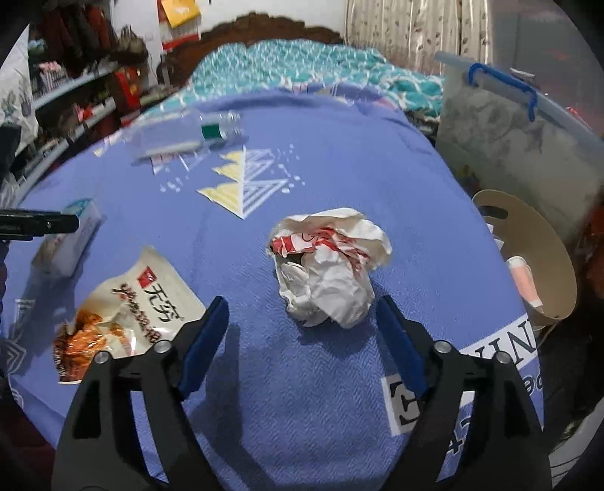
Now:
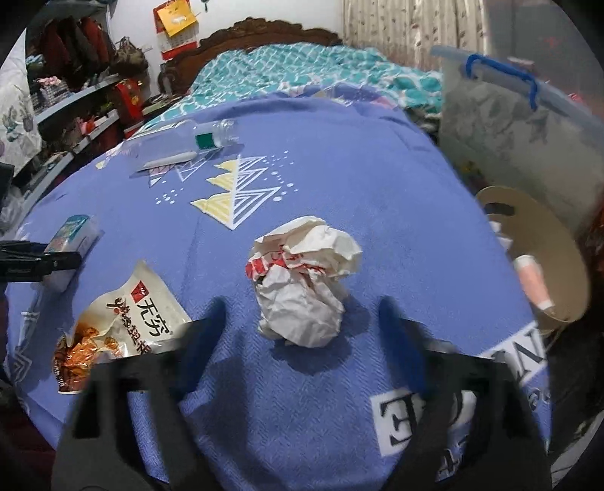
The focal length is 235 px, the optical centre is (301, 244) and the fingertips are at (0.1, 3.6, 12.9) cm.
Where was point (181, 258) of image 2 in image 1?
[189, 245]
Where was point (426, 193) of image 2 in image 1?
[427, 192]
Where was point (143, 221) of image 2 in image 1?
[148, 208]
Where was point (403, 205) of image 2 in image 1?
[407, 204]
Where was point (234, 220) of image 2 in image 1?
[244, 209]
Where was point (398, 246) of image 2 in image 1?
[405, 244]
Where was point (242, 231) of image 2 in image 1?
[252, 220]
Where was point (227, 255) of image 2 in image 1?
[238, 243]
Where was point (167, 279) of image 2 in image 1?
[177, 265]
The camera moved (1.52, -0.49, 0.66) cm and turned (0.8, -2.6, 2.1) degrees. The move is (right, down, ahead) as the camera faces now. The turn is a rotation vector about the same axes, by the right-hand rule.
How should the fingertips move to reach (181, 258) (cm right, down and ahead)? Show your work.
In image 1: (189, 245)
Lens distortion: too large to triangulate
Depth by eye ≈ 16.8 cm
Right of the camera ≈ -9.5 cm
Down from the camera ≈ 1.1 cm
Offset = (right, down, depth) − fingertips = (-9.5, 1.1, 16.8) − (0.1, 3.6, 12.9) = (-9.6, -2.5, 3.9) cm
Between the fingers? no
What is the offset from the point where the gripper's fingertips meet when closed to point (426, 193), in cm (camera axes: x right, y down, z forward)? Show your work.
In image 1: (427, 192)
Lens distortion: too large to triangulate
Depth by eye ≈ 19.8 cm
Right of the camera ≈ 12.0 cm
Down from the camera ≈ -4.9 cm
Offset = (right, down, depth) − fingertips = (12.0, -4.9, 19.8) − (0.1, 3.6, 12.9) = (11.9, -8.5, 6.9) cm
Between the fingers? no
